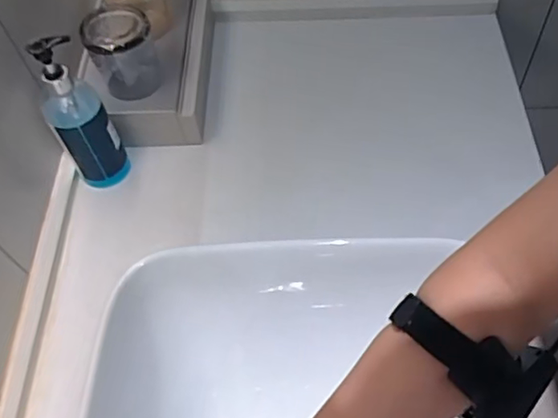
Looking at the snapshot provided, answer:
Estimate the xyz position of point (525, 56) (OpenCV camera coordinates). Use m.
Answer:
(0.437, -0.271, 0.980)

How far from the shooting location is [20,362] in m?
0.582

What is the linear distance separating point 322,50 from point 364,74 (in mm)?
79

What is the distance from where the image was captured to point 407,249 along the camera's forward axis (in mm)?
516

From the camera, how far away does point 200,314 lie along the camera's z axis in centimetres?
53.9

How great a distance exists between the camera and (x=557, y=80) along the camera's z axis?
0.995m

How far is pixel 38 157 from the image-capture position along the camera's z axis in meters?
0.708

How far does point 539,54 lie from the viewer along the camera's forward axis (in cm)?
94.2

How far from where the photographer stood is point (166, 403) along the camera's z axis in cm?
51.2

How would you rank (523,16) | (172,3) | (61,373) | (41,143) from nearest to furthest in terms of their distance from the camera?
(61,373) → (41,143) → (172,3) → (523,16)

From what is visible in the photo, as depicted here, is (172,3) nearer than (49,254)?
No

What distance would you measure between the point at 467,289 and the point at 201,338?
29.5 centimetres

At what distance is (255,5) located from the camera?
90.0cm

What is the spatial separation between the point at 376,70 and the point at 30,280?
0.608 metres

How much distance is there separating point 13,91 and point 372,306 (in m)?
0.460

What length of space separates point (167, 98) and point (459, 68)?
1.562ft

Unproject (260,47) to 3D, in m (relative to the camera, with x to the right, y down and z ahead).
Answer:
(-0.029, -0.265, 0.941)

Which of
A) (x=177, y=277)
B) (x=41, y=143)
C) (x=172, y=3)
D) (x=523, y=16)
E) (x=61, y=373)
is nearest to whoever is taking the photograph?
(x=177, y=277)

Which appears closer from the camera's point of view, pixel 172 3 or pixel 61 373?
pixel 61 373

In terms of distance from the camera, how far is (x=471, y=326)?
12.45 inches

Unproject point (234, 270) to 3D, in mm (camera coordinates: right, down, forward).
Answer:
(-40, 58, 533)

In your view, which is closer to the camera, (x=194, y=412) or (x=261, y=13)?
(x=194, y=412)

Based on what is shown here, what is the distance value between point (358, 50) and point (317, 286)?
505 mm
